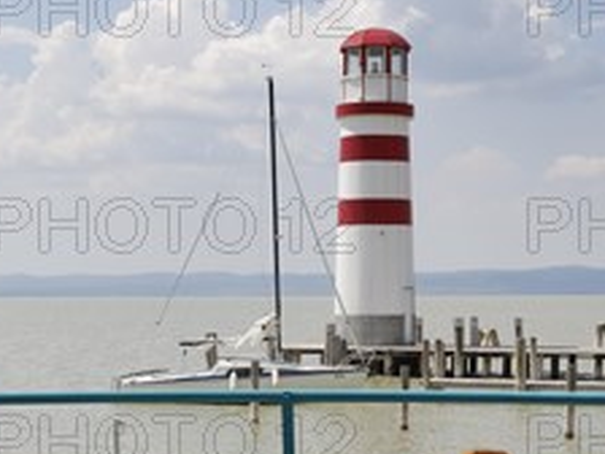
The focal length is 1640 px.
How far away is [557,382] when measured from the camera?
42120 millimetres

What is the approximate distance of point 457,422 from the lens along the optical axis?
36062 mm

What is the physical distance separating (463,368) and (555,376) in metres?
2.94

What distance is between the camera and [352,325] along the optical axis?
40896 millimetres

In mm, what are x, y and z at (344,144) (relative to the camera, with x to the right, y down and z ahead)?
(1000, -1968, 39615)

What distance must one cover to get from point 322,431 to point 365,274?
440cm

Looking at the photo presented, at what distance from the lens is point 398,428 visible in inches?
1509

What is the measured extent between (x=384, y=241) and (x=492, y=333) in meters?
7.11

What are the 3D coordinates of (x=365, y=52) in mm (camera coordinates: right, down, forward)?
(1553, -4269, 40673)

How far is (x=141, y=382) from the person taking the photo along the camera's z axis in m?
42.3

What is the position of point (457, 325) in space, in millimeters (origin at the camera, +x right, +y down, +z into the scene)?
(4043, 2575, 42888)

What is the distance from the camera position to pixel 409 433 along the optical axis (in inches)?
1456

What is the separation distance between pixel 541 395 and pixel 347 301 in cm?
3296

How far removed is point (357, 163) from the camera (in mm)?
38914

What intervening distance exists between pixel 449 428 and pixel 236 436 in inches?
218

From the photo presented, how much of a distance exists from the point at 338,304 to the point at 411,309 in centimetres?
183

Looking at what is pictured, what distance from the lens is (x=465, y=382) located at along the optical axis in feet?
137

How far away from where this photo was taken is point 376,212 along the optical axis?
128ft
